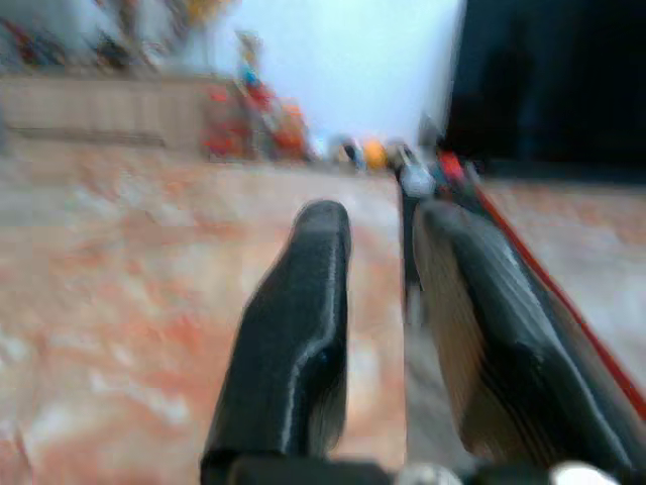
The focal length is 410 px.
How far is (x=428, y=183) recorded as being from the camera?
0.860 m

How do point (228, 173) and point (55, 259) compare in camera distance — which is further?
point (228, 173)

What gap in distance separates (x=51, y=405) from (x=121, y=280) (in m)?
0.184

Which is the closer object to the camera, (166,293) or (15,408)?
(15,408)

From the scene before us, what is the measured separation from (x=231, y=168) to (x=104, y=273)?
0.542 meters

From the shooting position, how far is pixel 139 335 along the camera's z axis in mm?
333

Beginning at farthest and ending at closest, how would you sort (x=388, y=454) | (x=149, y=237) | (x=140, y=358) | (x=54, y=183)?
(x=54, y=183)
(x=149, y=237)
(x=140, y=358)
(x=388, y=454)

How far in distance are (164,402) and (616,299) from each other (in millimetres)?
480

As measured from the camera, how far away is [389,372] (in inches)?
11.91

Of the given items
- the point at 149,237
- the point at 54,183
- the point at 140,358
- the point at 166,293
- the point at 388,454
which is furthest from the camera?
the point at 54,183

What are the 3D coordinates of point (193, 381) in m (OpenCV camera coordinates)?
(-0.089, 0.101, 0.283)

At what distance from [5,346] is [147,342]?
105 mm

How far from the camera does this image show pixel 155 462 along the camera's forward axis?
0.221m

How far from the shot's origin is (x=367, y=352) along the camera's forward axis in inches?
12.87

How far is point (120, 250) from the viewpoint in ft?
1.636

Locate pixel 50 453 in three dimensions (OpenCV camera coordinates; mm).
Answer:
(-149, 119, 223)

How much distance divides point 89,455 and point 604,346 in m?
0.409

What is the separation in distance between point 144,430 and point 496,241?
0.805ft

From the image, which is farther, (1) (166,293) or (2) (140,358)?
(1) (166,293)

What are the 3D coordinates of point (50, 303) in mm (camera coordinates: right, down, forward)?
(-251, 62, 376)

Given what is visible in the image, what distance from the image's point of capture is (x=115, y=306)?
37.5 centimetres

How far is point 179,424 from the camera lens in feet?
0.808

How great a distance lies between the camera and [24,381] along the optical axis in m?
0.275
